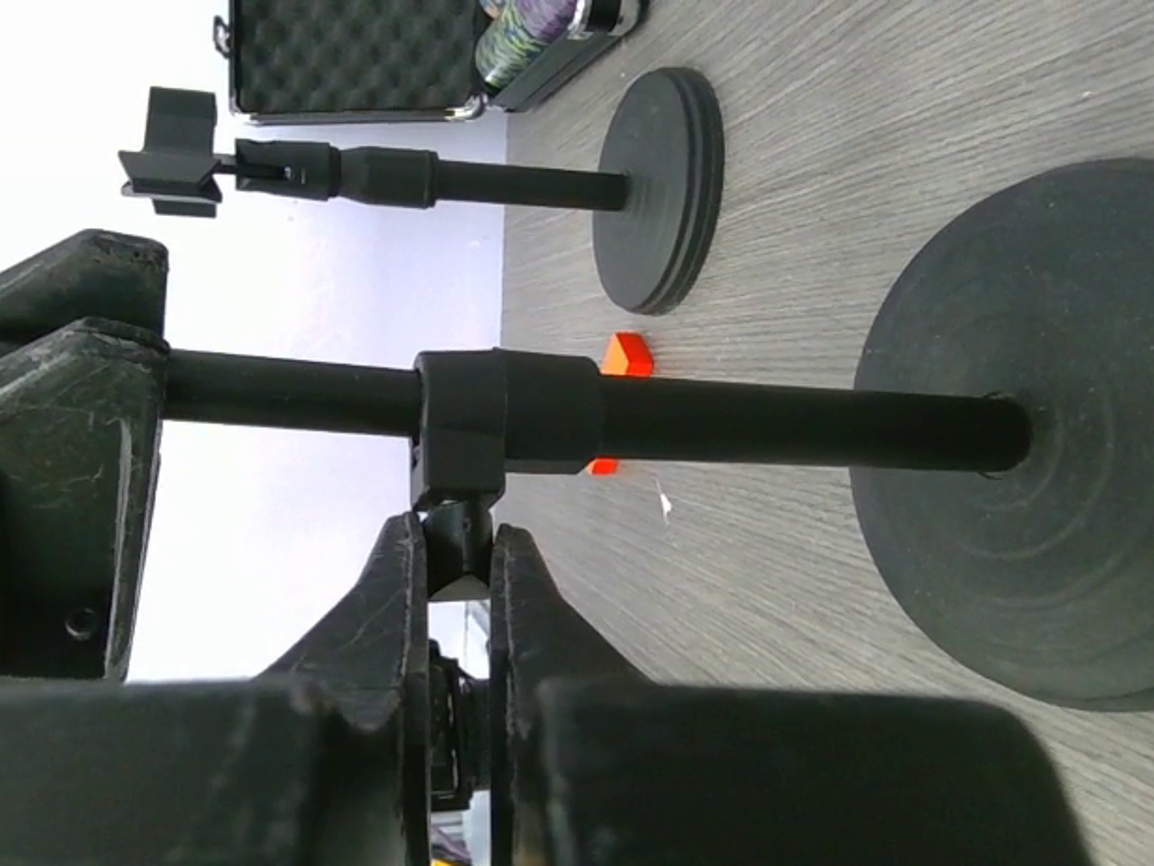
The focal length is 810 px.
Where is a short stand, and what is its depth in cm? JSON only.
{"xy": [650, 192], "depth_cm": 34.8}
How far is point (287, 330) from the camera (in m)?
0.695
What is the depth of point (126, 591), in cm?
14.6
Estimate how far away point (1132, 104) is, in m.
0.164
